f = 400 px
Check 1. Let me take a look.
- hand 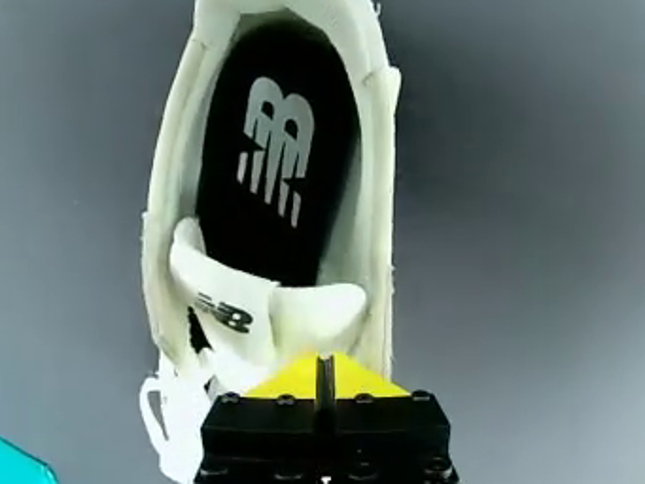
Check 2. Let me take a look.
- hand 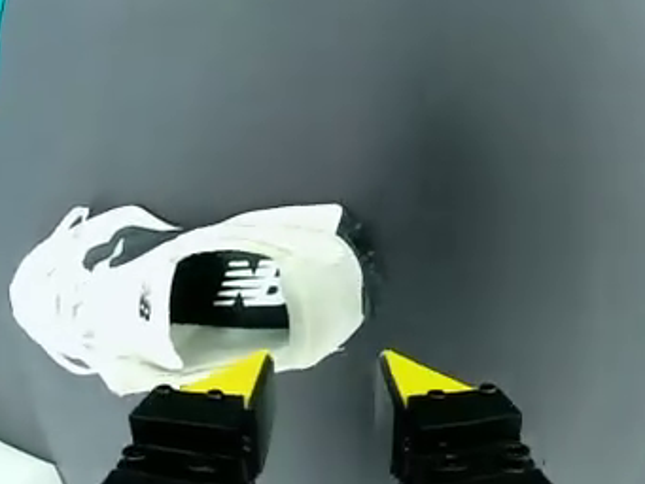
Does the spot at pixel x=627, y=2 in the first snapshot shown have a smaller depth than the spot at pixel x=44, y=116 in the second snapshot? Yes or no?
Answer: Yes
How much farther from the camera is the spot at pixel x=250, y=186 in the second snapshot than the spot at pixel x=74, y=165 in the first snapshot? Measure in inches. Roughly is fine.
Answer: 3 in
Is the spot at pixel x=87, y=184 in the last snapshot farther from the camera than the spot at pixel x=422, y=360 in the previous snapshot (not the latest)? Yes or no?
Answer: Yes
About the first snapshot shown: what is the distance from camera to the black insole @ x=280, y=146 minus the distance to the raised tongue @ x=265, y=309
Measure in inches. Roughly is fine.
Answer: 2 in
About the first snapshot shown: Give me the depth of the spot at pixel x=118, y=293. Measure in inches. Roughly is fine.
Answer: 9 in
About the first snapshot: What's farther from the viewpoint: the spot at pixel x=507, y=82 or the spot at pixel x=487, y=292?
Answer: The spot at pixel x=487, y=292
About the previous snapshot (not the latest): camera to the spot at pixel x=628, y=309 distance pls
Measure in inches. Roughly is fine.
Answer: 9 in
